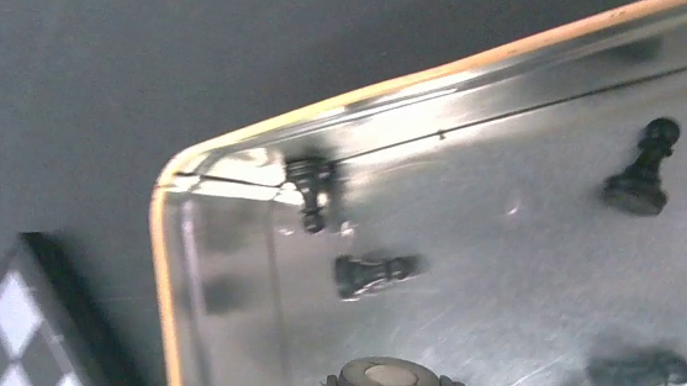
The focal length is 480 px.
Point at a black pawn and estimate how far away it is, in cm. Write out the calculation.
Position in the image: (634, 191)
Endpoints: (631, 212), (648, 123)
Span in pixels = sqrt((648 - 631)^2 + (212 - 123)^2) = 91 px
Physical span: about 2.4 cm
Depth = focal length * physical span / span in pixels = 480 * 2.4 / 91 = 12.7 cm
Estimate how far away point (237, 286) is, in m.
0.162
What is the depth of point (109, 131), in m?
0.232
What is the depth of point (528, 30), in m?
0.145
